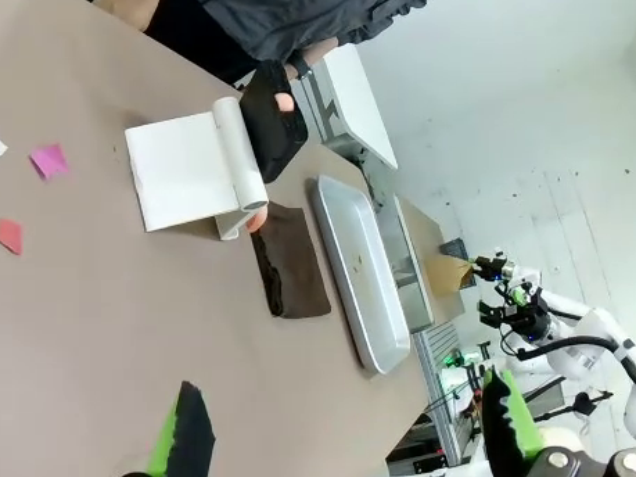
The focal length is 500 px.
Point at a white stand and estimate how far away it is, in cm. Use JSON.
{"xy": [194, 167], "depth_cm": 44.0}
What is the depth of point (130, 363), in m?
0.360
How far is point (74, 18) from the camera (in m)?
0.399
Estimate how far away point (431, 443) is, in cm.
221.9
